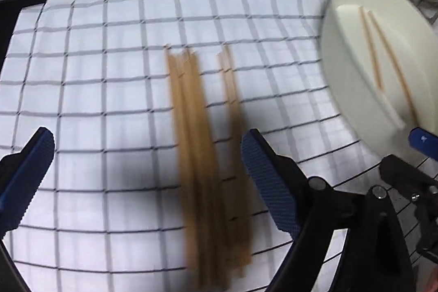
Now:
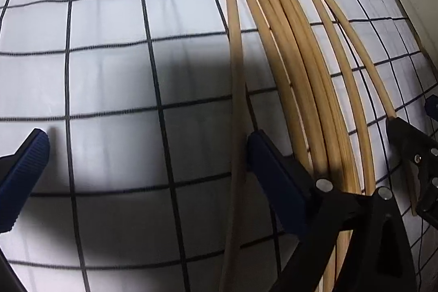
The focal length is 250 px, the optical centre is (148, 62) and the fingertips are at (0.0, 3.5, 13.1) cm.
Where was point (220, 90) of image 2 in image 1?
[139, 147]
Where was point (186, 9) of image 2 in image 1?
[128, 95]
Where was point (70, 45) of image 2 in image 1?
[61, 112]
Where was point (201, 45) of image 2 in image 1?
[133, 119]
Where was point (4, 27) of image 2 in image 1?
[24, 97]
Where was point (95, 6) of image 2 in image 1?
[76, 90]
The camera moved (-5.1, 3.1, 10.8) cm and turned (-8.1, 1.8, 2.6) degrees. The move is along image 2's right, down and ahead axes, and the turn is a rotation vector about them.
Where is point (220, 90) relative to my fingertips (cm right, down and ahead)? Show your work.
Match in image 1: (139, 147)
Lens distortion: small
Corrected for the turn = (139, 147) rotated by (8.1, -1.8, -2.6) degrees = (135, 110)
Parallax in x = 135 - 220 = -85 px
Pixels from centre = 135 - 148 = -13 px
Depth = (focal length × move right - pixels from centre × move ahead) / parallax = (250 × (-5.1) - (-13) × 10.8) / (-85) = (-1275 - (-140.4)) / (-85) = -1134.6 / (-85) = 13.3 cm
Right of the camera ≈ 4.0 cm
Down from the camera ≈ 1.6 cm
From the fingertips = (right, down, depth) - fingertips = (4.0, 1.6, 13.3) - (0.0, 3.5, 13.1) = (4.0, -1.9, 0.2) cm
Between the fingers? maybe
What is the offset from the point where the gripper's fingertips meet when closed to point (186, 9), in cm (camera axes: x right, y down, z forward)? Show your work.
Match in image 1: (128, 95)
Lens distortion: small
Corrected for the turn = (128, 95) rotated by (8.1, -1.8, -2.6) degrees = (121, 61)
Parallax in x = 121 - 186 = -65 px
Pixels from centre = 121 - 148 = -27 px
Depth = (focal length × move right - pixels from centre × move ahead) / parallax = (250 × (-5.1) - (-27) × 10.8) / (-65) = (-1275 - (-291.6)) / (-65) = -983.4 / (-65) = 15.1 cm
Right of the camera = (x - centre x) × depth / focal length = (186 - 148) × 15.1 / 250 = 2.3 cm
Down from the camera = (y - centre y) × depth / focal length = (9 - 62) × 15.1 / 250 = -3.2 cm
From the fingertips = (right, down, depth) - fingertips = (2.3, -3.2, 15.1) - (0.0, 3.5, 13.1) = (2.3, -6.7, 2.0) cm
Between the fingers? no
